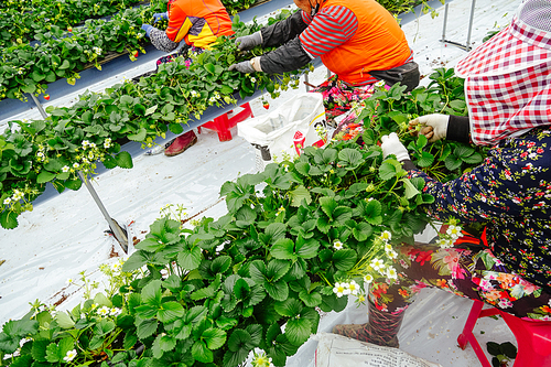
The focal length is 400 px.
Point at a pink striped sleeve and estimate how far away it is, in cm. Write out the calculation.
Pixel: (328, 30)
Edge pixels: (304, 47), (353, 12)
Size in pixels = √((353 - 304)² + (47 - 12)²) = 60 px
Physical size ≈ 26.2 cm
Distance from the camera = focal length · physical size / size in pixels = 400 · 26.2 / 60 = 174.7 cm
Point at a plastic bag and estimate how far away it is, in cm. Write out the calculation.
Pixel: (287, 129)
Edge pixels: (252, 144), (324, 111)
Size in pixels = √((324 - 252)² + (144 - 111)²) = 79 px
Physical size ≈ 38.1 cm
Distance from the camera = focal length · physical size / size in pixels = 400 · 38.1 / 79 = 192.9 cm
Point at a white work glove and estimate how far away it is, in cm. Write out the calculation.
Pixel: (432, 126)
Edge pixels: (410, 123), (446, 127)
Size in pixels = √((446 - 410)² + (127 - 123)²) = 36 px
Physical size ≈ 11.2 cm
Distance from the camera = focal length · physical size / size in pixels = 400 · 11.2 / 36 = 124.4 cm
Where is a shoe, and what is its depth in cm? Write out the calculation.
Pixel: (375, 327)
Edge pixels: (333, 332), (401, 324)
Size in pixels = √((401 - 333)² + (332 - 324)²) = 68 px
Physical size ≈ 24.0 cm
Distance from the camera = focal length · physical size / size in pixels = 400 · 24.0 / 68 = 141.2 cm
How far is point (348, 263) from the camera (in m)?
0.969
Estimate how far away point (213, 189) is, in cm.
226.4
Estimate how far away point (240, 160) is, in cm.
243.8
